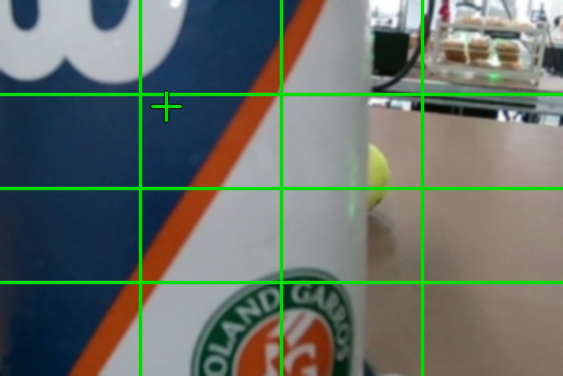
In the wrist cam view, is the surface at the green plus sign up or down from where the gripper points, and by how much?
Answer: A correction of 7.3 cm up.
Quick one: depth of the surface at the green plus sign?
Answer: That's 7.4 cm.
